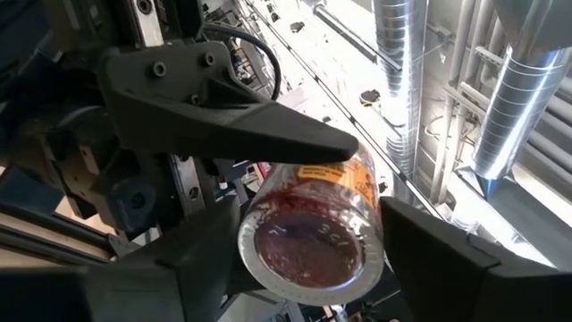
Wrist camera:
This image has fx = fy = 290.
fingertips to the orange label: 1.1 in
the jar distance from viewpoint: 3.1 in
